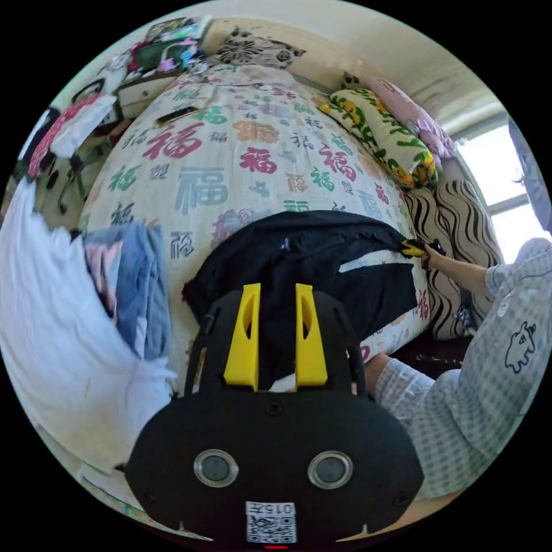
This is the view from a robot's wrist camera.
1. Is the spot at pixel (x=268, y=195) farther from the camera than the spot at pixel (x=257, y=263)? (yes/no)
yes
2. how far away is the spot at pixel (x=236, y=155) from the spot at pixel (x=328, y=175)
roughly 451 mm
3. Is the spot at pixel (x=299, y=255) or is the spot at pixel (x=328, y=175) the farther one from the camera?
the spot at pixel (x=328, y=175)
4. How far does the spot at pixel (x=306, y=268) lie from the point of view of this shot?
roughly 549 mm
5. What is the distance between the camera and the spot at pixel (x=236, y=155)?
roughly 529 mm
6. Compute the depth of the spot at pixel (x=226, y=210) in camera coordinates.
roughly 480 mm
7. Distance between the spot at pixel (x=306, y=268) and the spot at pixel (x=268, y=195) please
roughly 303 mm
